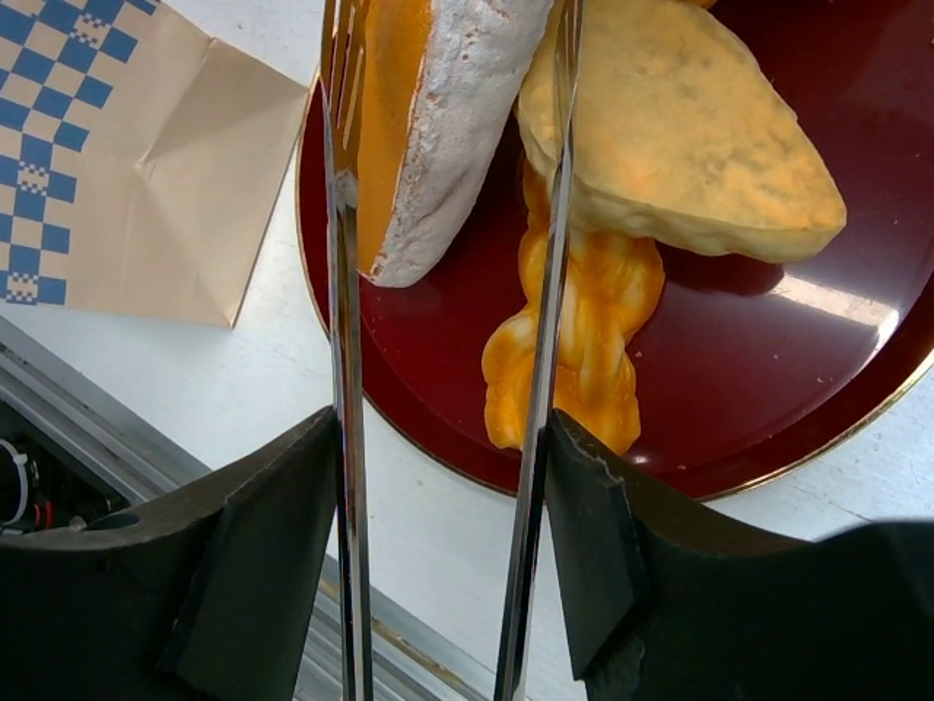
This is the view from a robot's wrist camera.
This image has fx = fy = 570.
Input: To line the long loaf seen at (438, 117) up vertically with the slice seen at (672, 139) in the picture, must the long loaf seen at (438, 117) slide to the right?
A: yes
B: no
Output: A
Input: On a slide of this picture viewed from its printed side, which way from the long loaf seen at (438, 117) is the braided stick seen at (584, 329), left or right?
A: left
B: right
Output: B
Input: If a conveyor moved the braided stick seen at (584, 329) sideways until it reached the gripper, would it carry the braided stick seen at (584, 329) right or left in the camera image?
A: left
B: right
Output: A
